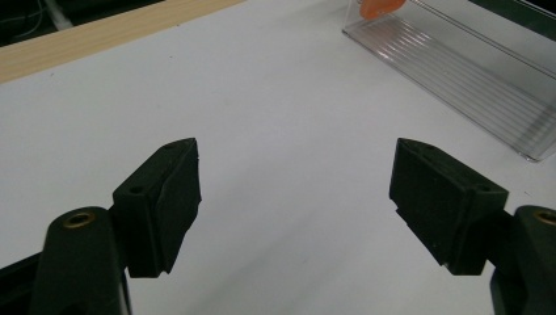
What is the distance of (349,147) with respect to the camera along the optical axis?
10.02 inches

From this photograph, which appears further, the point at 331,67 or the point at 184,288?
the point at 331,67

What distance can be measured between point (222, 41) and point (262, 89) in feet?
0.301

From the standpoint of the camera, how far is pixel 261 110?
271 mm

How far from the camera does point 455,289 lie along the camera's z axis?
192mm

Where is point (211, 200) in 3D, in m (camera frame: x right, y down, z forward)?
(-0.049, 0.033, 0.215)

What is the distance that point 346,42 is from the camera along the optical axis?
0.346 meters

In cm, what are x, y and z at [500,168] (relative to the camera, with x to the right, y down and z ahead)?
(20.3, 1.1, 25.5)

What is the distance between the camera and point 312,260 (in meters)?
0.196

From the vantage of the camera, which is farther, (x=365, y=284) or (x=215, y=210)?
(x=215, y=210)

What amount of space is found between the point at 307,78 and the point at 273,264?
0.195 meters

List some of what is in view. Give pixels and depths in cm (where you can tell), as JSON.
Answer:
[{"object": "tray", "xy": [472, 84], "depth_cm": 31.6}, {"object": "orange case", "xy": [379, 5]}]

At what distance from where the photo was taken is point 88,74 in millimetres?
282

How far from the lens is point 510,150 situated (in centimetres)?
26.8

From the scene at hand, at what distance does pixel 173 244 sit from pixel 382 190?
0.625ft

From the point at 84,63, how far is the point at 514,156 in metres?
0.433

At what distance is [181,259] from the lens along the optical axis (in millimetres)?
189

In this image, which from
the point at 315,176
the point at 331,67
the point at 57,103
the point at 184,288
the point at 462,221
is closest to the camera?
the point at 462,221
